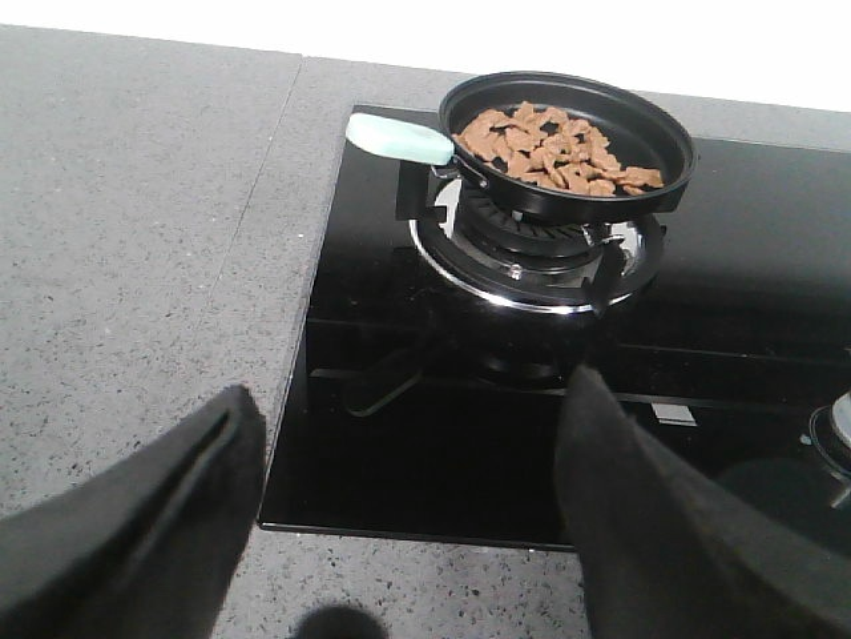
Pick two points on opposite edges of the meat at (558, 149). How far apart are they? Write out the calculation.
Actual size ≈ 13.0 cm
Opposite edges: (470, 123), (662, 181)
Size in the image = √((662 − 470)² + (181 − 123)²) = 201 px
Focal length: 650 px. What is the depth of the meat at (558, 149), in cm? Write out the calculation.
Distance = focal length × actual size ÷ size in the image = 650 × 13.0 ÷ 201 = 42.0 cm
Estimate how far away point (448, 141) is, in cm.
35.7
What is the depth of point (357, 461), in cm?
32.4
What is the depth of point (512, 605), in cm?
28.4
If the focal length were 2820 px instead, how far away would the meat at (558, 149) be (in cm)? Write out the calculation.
Distance = focal length × actual size ÷ size in the image = 2820 × 13.0 ÷ 201 = 182.4 cm
